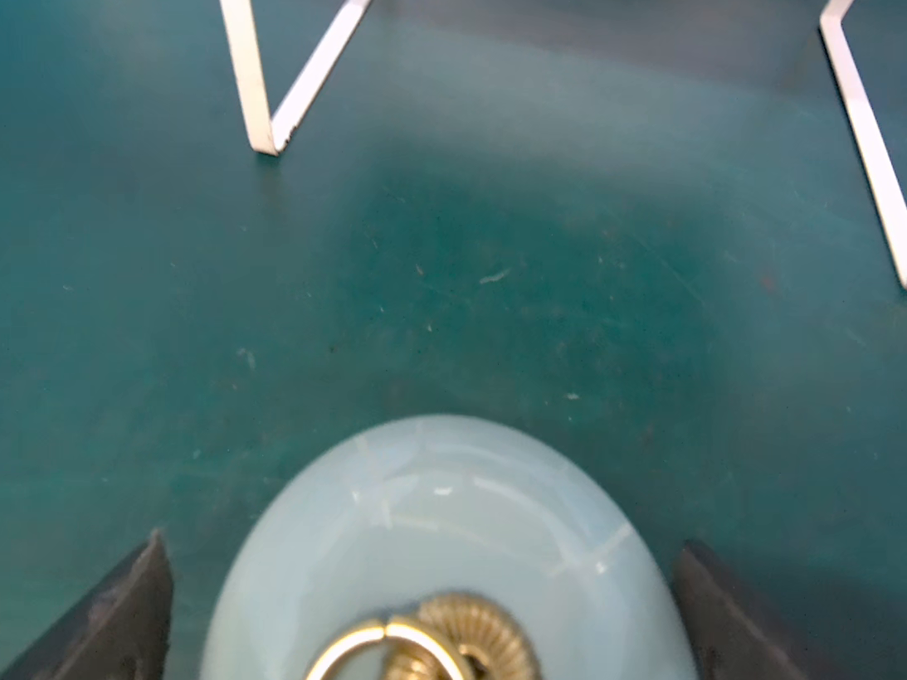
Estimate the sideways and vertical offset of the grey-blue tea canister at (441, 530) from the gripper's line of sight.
Right: 4 mm, up: 19 mm.
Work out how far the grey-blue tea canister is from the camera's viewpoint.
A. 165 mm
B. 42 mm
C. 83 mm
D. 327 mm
C
